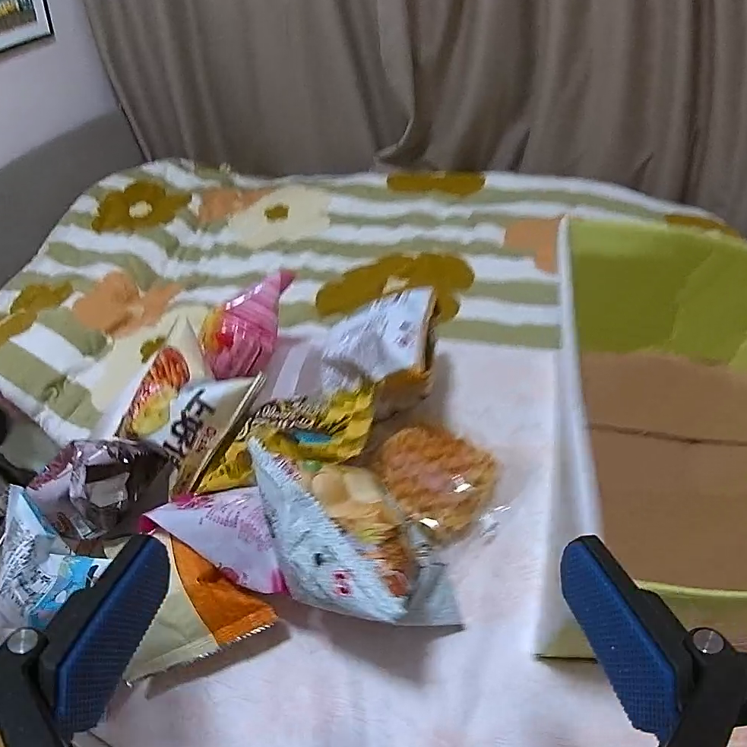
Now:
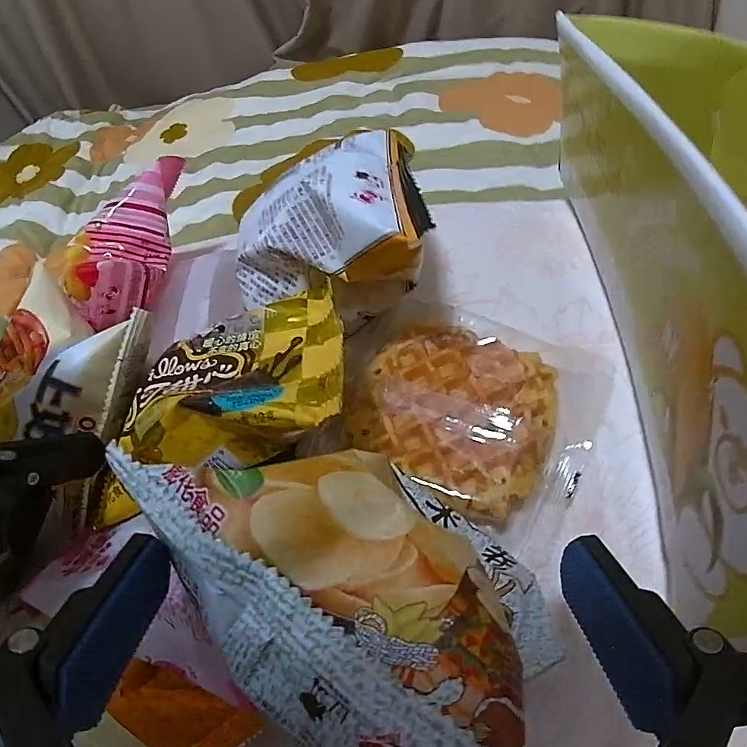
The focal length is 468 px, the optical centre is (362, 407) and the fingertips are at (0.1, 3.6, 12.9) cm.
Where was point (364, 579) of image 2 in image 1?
[354, 516]
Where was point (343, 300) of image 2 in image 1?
[382, 396]
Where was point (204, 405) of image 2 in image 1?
[291, 435]
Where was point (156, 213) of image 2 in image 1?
[272, 310]
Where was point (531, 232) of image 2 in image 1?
[520, 372]
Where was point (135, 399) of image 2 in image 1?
[246, 424]
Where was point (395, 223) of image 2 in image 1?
[414, 361]
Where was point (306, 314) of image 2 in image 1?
[355, 403]
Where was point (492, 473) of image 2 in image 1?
[441, 510]
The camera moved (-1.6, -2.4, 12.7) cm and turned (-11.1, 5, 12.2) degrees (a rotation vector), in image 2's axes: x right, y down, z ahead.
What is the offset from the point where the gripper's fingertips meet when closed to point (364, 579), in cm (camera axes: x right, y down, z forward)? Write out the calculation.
Same point in image 1: (354, 516)
Lens distortion: small
Corrected for the turn = (354, 516) rotated by (11.1, -5, -12.2) degrees = (327, 428)
Disparity in y = 428 - 579 = -151 px
Pixels from centre = 428 - 407 = 21 px
Depth = (focal length · move down - pixels from centre · move ahead) / disparity = (468 · (-2.4) - 21 · 12.7) / (-151) = (-1123.2 - 266.7) / (-151) = -1389.9 / (-151) = 9.2 cm
Right of the camera ≈ 0.0 cm
Down from the camera ≈ 3.6 cm
From the fingertips = (right, down, depth) - fingertips = (0.0, 3.6, 9.2) - (0.1, 3.6, 12.9) = (-0.1, 0.0, -3.7) cm
Would closing now pinch that exact spot? maybe
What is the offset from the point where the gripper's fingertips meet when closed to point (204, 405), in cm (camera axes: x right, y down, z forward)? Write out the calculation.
Same point in image 1: (291, 435)
Lens distortion: too large to triangulate
Depth by eye ≈ 14.3 cm
Right of the camera ≈ -5.0 cm
Down from the camera ≈ -0.1 cm
From the fingertips = (right, down, depth) - fingertips = (-5.0, -0.1, 14.3) - (0.1, 3.6, 12.9) = (-5.1, -3.7, 1.4) cm
Would closing now pinch that exact spot? no
